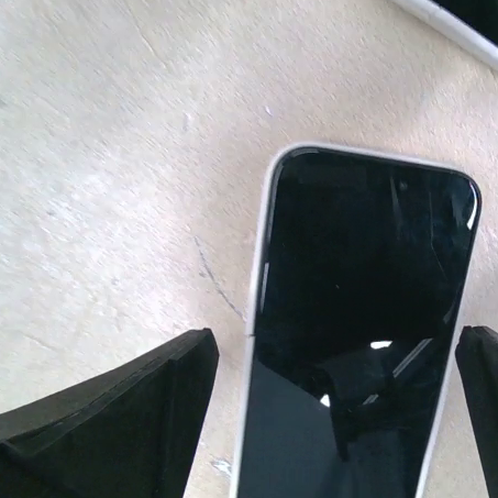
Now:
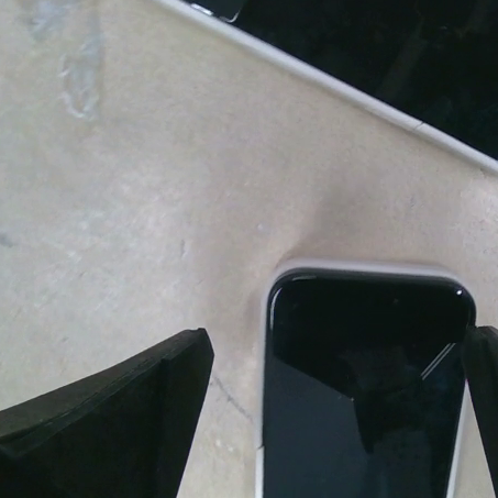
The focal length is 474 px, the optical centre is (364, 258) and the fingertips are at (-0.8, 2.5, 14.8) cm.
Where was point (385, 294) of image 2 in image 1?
[390, 177]
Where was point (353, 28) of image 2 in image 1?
out of view
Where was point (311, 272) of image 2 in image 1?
[314, 149]
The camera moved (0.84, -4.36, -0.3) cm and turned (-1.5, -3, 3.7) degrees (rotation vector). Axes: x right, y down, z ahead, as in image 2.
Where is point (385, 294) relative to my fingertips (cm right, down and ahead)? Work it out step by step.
Same point in image 1: (390, 177)
Lens distortion: small
Without the rotation = (390, 177) rotated by (1.5, 3, -3.7) degrees = (409, 161)
Parallax in y = 161 − 294 = -133 px
Pixels from centre = 161 − 258 = -97 px
Depth = (focal length × move down − pixels from centre × move ahead) ÷ parallax = (474 × (-4.36) − (-97) × (-0.3)) ÷ (-133) = (-2066.64 − 29.1) ÷ (-133) = -2095.74 ÷ (-133) = 15.8 cm
Right of the camera = (x − centre x) × depth ÷ focal length = (385 − 364) × 15.8 ÷ 474 = 0.7 cm
Down from the camera = (y − centre y) × depth ÷ focal length = (294 − 258) × 15.8 ÷ 474 = 1.2 cm
From the fingertips = (right, down, depth) − fingertips = (0.7, 1.2, 15.8) − (-0.8, 2.5, 14.8) = (1.5, -1.3, 1.0) cm
Would the fingertips close on that exact spot? no
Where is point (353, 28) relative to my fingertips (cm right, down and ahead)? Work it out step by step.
Same point in image 1: out of view, so can't triangulate
Depth ≈ 14.7 cm
Right of the camera = (x − centre x) × depth ÷ focal length = (353 − 364) × 14.7 ÷ 474 = -0.3 cm
Down from the camera = (y − centre y) × depth ÷ focal length = (28 − 258) × 14.7 ÷ 474 = -7.1 cm
From the fingertips = (right, down, depth) − fingertips = (-0.3, -7.1, 14.7) − (-0.8, 2.5, 14.8) = (0.5, -9.6, -0.1) cm
Would the fingertips close on that exact spot? no
